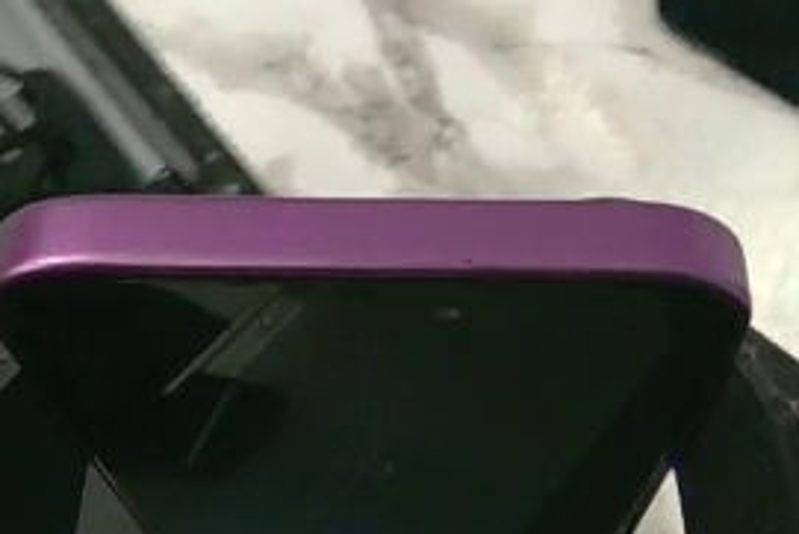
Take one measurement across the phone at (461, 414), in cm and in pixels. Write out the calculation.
Actual size ≈ 6.8 cm
Endpoints: (64, 410), (701, 418)
Size in pixels = √((701 - 64)² + (418 - 410)²) = 637 px
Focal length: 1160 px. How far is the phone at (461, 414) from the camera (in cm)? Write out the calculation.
Depth = focal length × actual size / size in pixels = 1160 × 6.8 / 637 = 12.4 cm
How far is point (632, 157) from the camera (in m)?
0.381
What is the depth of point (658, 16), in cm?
37.1
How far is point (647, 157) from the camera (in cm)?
37.8
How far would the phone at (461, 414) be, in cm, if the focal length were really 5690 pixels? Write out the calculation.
Depth = focal length × actual size / size in pixels = 5690 × 6.8 / 637 = 60.7 cm
